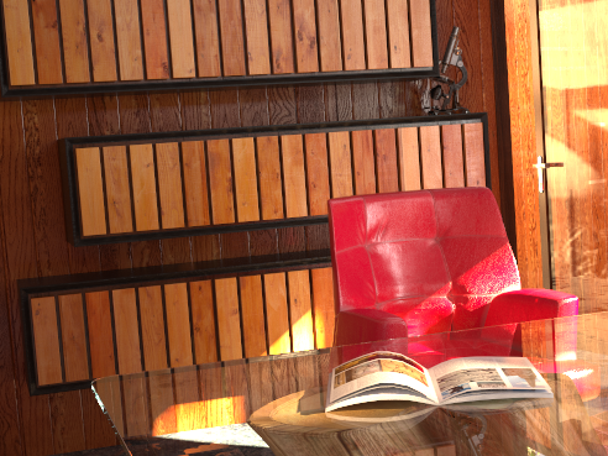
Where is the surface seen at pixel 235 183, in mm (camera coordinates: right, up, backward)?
(-253, 165, -4075)

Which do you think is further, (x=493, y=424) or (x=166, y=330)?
(x=166, y=330)

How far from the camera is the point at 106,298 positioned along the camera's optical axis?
13.0 ft

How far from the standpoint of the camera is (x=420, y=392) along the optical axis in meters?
2.03

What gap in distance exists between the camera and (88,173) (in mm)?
3920

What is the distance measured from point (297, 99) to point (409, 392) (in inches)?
101

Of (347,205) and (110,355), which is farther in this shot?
(110,355)

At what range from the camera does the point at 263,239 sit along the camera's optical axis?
14.6 feet

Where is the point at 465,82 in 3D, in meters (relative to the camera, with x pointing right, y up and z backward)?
(0.65, 0.59, -4.43)

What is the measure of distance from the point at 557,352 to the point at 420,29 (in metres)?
2.14

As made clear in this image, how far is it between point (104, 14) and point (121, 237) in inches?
31.3

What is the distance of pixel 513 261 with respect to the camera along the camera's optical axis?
3.36 meters

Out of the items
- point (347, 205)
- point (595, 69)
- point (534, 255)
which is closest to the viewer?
point (347, 205)

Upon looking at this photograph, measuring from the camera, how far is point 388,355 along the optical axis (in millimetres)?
2269

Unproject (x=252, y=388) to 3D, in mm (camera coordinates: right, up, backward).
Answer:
(-105, -332, -2264)

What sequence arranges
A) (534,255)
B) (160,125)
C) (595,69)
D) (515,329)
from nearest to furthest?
(515,329) < (160,125) < (595,69) < (534,255)

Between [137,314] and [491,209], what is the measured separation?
4.56 feet

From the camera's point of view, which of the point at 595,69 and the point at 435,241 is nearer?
the point at 435,241

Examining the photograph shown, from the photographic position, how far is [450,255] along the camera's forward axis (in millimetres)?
3466

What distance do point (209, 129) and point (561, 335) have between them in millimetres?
1862

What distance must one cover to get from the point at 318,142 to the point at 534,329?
1.66 metres

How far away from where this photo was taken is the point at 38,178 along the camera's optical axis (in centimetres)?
418

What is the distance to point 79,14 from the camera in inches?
153
